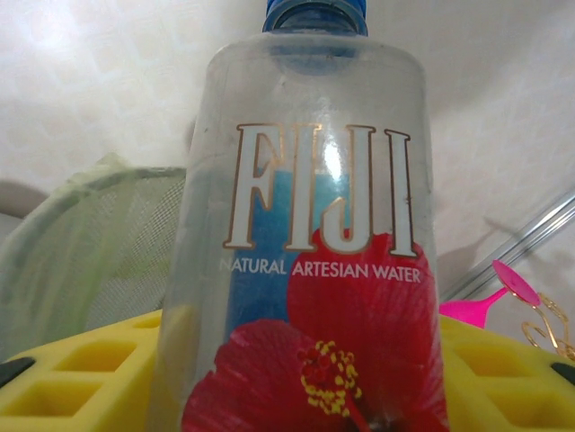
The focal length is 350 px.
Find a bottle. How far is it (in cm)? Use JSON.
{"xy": [305, 224], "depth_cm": 6.3}
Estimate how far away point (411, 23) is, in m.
0.399
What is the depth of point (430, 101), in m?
0.470
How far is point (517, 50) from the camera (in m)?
0.439
